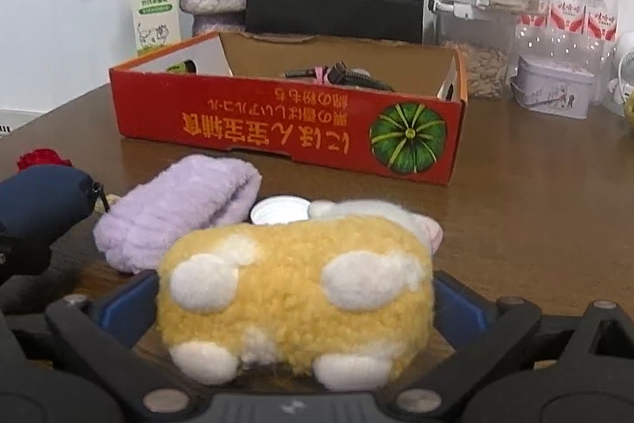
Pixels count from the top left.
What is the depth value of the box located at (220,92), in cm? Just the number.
35.2
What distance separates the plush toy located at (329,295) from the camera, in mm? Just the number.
110
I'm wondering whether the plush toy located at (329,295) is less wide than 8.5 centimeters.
Yes.
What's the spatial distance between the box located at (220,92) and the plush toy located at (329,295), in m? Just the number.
0.271
